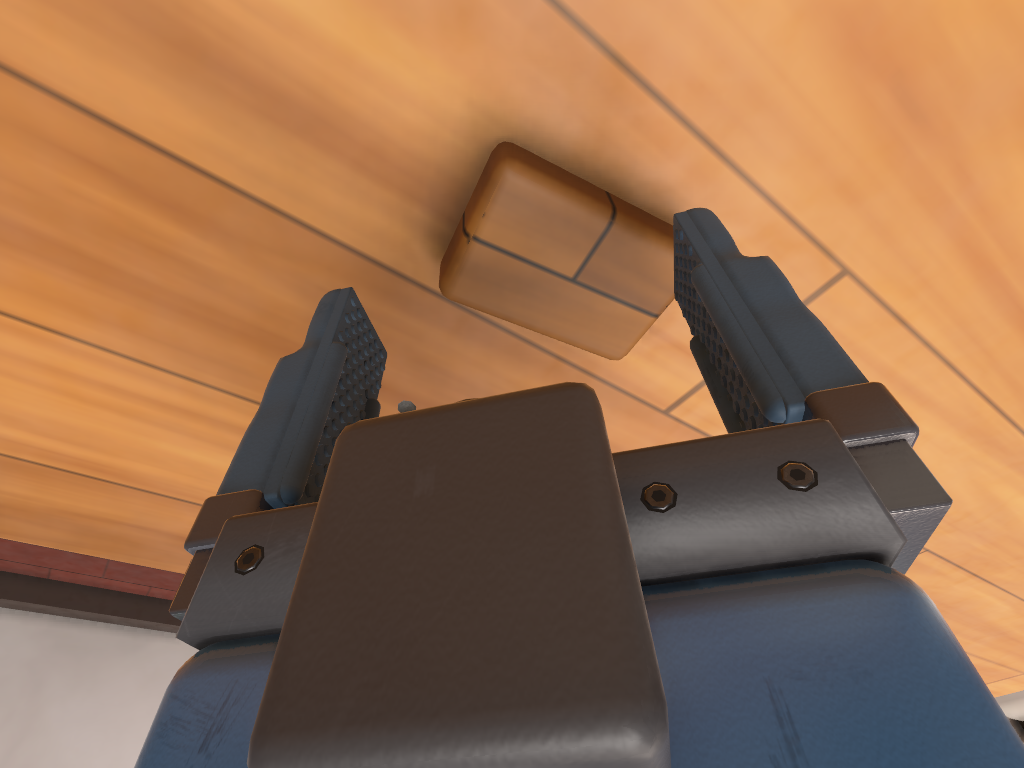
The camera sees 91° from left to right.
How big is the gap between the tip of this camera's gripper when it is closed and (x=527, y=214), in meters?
0.035

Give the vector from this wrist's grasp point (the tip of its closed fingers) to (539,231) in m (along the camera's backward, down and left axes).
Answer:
(-0.023, -0.025, -0.008)

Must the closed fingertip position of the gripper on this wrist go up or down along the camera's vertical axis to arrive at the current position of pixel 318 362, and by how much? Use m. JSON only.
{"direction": "down", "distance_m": 0.024}

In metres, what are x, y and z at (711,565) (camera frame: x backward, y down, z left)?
(-0.060, 0.022, -0.024)

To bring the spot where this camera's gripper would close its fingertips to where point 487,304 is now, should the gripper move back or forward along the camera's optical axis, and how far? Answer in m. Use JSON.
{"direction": "forward", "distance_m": 0.043}

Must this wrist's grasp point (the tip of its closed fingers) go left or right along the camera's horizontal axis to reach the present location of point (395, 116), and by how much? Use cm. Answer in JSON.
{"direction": "left", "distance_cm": 4.1}

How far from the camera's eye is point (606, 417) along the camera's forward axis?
28.8 cm

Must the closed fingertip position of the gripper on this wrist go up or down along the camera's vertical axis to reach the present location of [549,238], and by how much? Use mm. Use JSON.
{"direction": "up", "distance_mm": 23}

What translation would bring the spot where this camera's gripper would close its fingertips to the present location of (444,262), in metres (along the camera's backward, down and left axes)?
(-0.042, -0.019, 0.028)

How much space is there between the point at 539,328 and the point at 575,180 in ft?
0.192

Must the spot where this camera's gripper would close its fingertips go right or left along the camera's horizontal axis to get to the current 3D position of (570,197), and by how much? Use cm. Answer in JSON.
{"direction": "right", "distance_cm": 1.9}

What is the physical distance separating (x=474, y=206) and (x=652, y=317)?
0.085 metres

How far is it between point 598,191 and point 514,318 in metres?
0.057

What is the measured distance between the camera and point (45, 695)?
1718 mm

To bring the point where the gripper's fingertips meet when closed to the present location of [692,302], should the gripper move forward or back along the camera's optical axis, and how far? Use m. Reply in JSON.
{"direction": "back", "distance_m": 0.021}

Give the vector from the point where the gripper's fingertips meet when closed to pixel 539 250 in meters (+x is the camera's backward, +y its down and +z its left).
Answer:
(-0.028, -0.020, -0.009)

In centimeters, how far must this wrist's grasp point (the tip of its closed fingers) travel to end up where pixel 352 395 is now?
5.8

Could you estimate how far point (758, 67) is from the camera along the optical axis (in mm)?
169

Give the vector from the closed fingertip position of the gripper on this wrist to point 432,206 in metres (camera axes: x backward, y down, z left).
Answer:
(-0.040, -0.040, 0.032)

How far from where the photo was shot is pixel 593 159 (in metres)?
0.187
